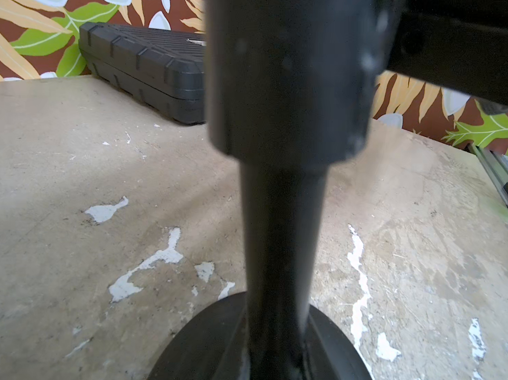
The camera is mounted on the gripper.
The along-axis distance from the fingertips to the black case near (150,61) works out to 28.2 cm.
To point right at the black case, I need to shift 16.7 cm to the left and 9.3 cm up.
